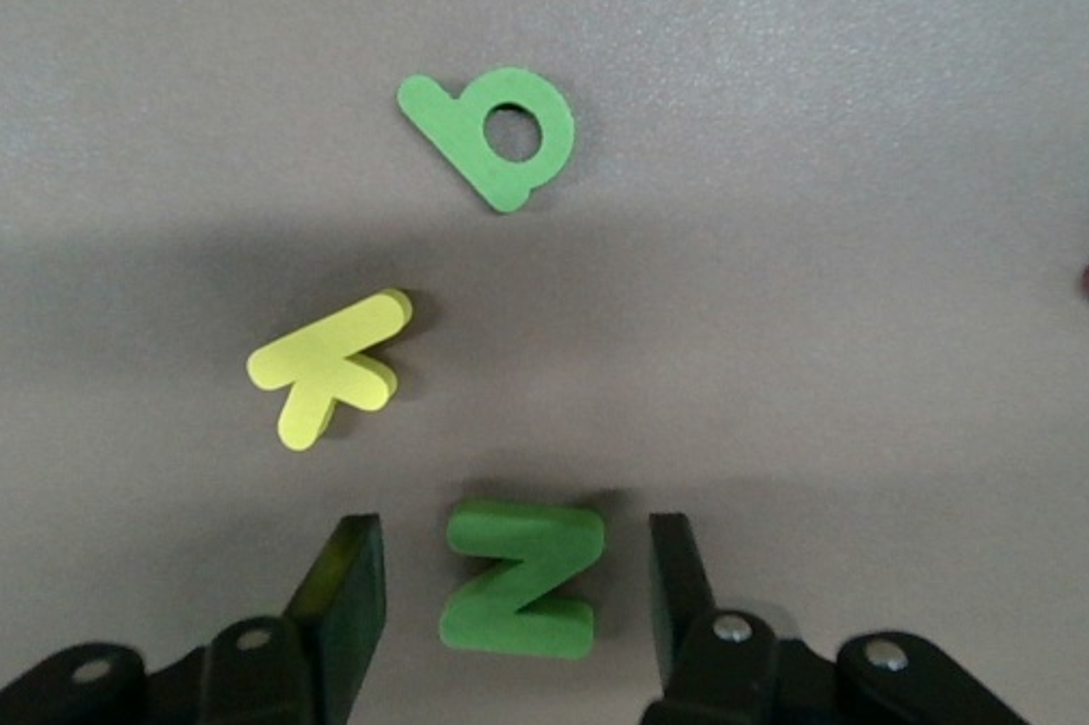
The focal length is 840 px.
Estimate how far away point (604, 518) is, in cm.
17.3
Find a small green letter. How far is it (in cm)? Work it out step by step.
Pixel: (451, 121)
Edge pixels: (447, 159), (535, 76)
Span in pixels = √((535 - 447)² + (159 - 76)²) = 121 px
Actual span ≈ 2.3 cm
Depth = focal length × actual span / span in pixels = 840 × 2.3 / 121 = 16.0 cm
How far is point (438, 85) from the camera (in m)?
0.16
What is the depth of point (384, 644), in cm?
17.6
